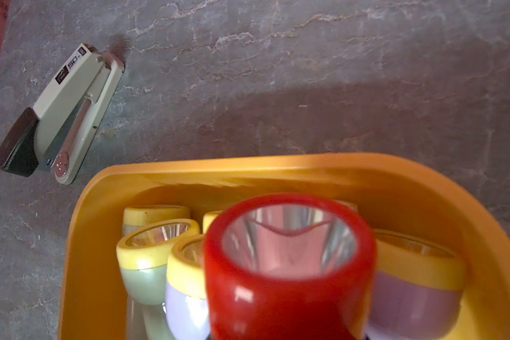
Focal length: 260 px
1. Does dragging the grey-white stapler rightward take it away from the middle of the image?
no
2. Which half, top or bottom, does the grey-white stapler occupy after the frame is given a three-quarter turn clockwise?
bottom
